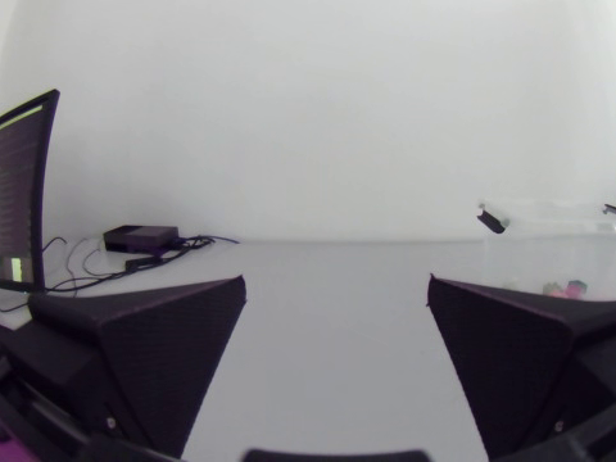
From where this photo was taken, how far away is the spot at pixel 114,35?
Answer: 72 cm
Give the 3D distance separating the spot at pixel 198,17 and the spot at pixel 389,135.
Answer: 70 cm
how far away is the spot at pixel 232,114 from the camera in this shot
Answer: 75 cm
How far is the spot at pixel 389,135 from me, looking through this camera?
Answer: 71 cm
Depth estimate for the spot at pixel 367,170, please.
Answer: 74 cm
